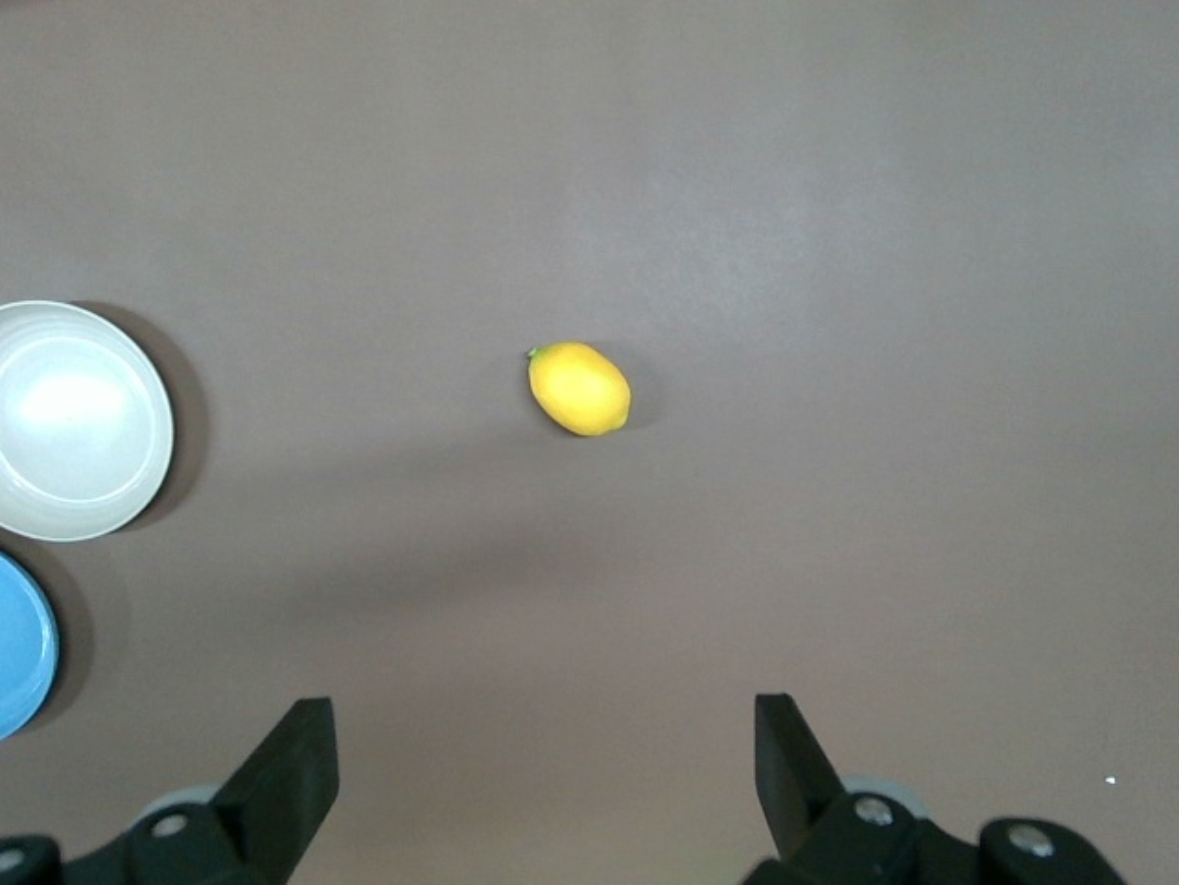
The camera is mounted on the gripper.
(1) For my lab report, what is the width of the yellow lemon near (581, 391)? A rough figure will do. Answer in a sentence.
Solution: The width across the yellow lemon near (581, 391) works out to 8cm.
(2) how far between the yellow lemon near (581, 391) and the white plate near (74, 423)
A rough figure will do. Answer in a sentence.
Solution: A string stretched from the yellow lemon near (581, 391) to the white plate near (74, 423) would measure 43cm.
(3) How far is the white plate near (74, 423) from where the picture was taken? A rough figure will do. Answer in a sentence.
Solution: The distance between the lens and the white plate near (74, 423) is 59cm.
(4) camera to the yellow lemon near (581, 391) distance pls
A rough figure will do. Answer in a sentence.
Solution: In camera coordinates, the yellow lemon near (581, 391) has a depth of 55cm.
